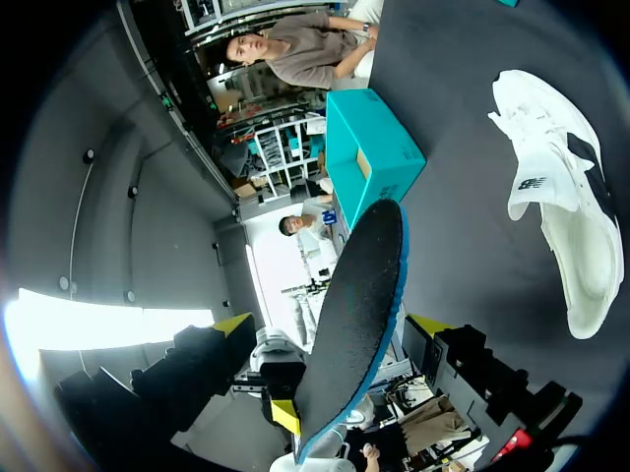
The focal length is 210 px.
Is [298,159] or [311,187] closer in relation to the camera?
[311,187]

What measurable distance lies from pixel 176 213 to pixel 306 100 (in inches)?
123.48

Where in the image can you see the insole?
(354, 306)

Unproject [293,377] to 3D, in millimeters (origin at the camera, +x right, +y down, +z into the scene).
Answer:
(-48, 178, 228)

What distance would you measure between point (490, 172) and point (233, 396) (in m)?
3.884

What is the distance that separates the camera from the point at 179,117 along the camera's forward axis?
222.9 centimetres

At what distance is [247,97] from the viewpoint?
4.034 metres

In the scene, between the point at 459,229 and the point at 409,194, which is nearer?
the point at 459,229

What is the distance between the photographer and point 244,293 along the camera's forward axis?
14.958 feet

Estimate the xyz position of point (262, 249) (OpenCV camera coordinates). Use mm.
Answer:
(-1652, 176, 4837)

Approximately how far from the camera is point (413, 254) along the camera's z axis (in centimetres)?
59.8

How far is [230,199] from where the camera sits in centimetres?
485.1

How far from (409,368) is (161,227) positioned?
160.94 inches

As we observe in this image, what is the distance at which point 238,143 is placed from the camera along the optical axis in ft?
9.481

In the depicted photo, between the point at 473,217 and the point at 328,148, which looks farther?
the point at 328,148

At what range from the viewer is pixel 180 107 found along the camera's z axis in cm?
217.1

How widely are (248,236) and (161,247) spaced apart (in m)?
2.498

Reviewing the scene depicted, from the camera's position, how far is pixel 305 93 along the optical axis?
9.232 ft
